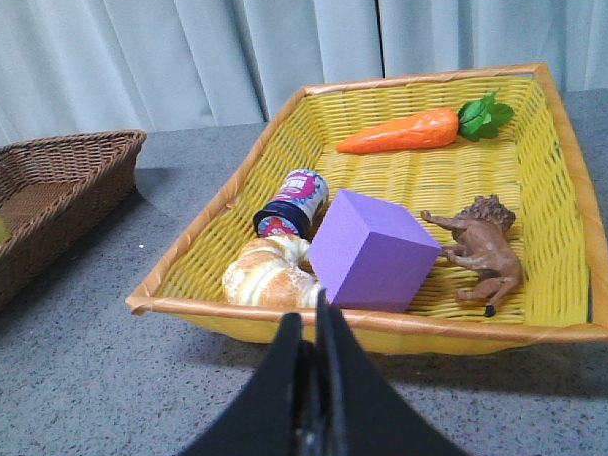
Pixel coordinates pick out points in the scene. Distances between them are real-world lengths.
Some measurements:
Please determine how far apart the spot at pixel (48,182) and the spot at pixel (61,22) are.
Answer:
10.6 in.
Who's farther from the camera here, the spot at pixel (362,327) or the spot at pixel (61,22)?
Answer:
The spot at pixel (61,22).
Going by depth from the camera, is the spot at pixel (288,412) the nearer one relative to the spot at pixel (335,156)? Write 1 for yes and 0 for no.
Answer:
1
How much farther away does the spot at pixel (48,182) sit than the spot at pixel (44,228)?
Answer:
8.5 in.
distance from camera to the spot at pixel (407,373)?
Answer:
12.6 in.
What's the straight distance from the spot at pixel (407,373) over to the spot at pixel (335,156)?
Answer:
12.4 in.
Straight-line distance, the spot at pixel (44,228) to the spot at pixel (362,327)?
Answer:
13.5 in.
